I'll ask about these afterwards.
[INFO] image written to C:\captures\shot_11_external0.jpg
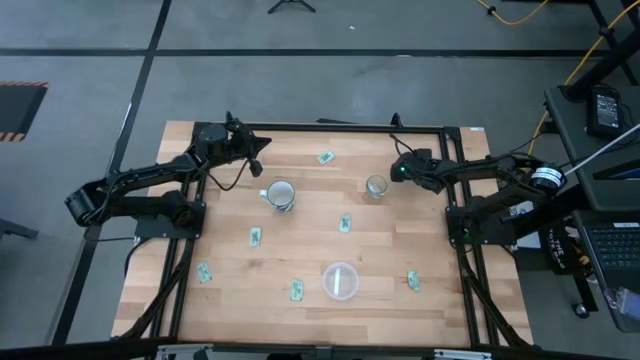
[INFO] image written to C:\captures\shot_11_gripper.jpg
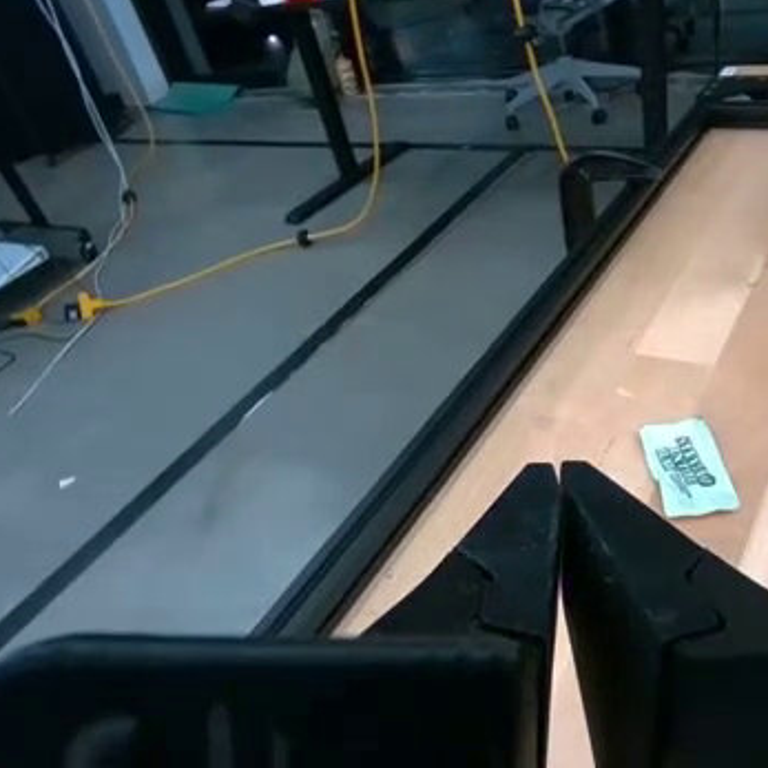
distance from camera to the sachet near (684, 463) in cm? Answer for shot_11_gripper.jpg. 34.3
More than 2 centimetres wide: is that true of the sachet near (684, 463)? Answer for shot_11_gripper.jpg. Yes.
